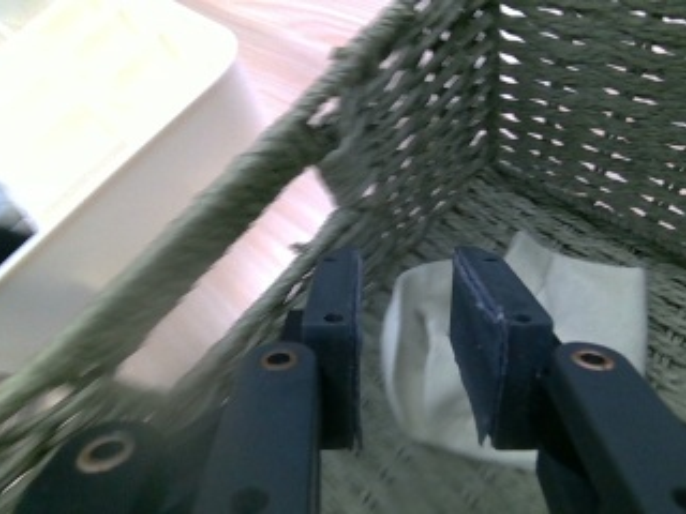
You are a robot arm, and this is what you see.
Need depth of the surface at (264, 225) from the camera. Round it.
26cm.
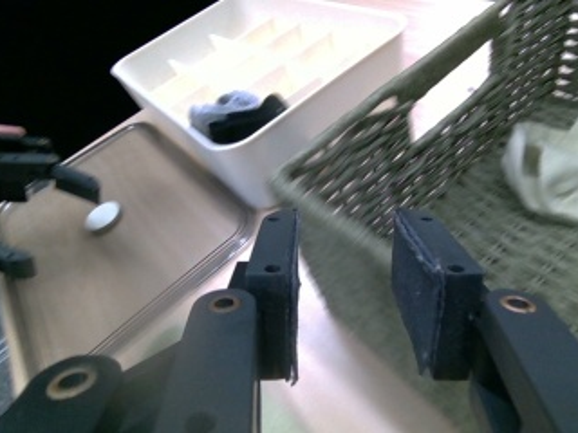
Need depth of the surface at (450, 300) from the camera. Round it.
7cm.
